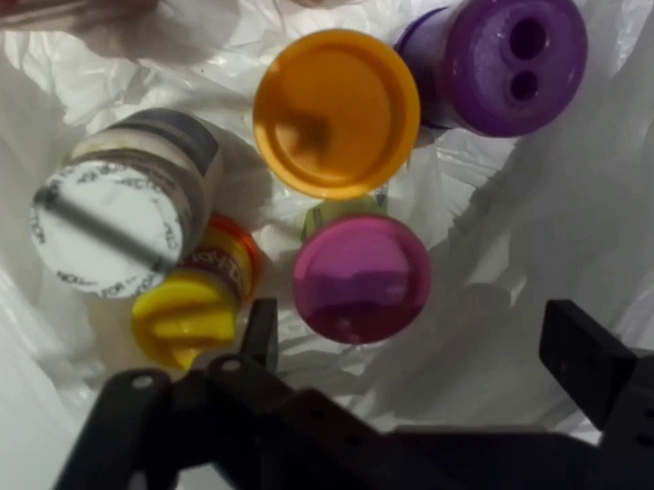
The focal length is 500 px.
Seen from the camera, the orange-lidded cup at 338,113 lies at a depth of 15.2 centimeters.
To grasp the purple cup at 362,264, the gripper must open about 4.8 centimeters.
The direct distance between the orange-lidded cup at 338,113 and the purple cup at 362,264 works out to 5.2 centimeters.
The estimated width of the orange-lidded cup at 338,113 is 5.0 centimeters.
